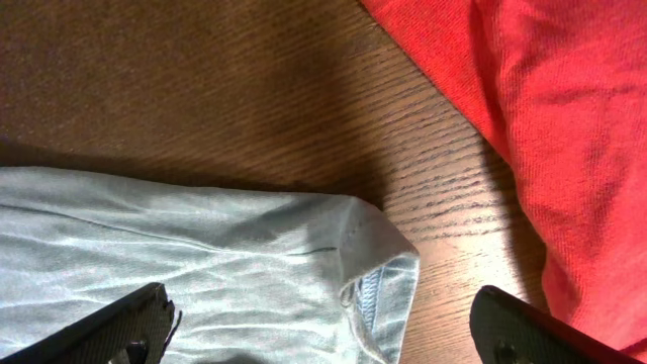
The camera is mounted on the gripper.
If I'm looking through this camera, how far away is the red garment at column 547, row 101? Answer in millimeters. 97mm
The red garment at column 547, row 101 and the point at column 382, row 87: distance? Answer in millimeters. 50mm
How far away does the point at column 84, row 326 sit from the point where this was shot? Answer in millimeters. 66mm
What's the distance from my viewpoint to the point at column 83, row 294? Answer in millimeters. 144mm
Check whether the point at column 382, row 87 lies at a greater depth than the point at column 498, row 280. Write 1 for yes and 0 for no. 0
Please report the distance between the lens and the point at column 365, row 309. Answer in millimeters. 142mm
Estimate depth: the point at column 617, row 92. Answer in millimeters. 95mm
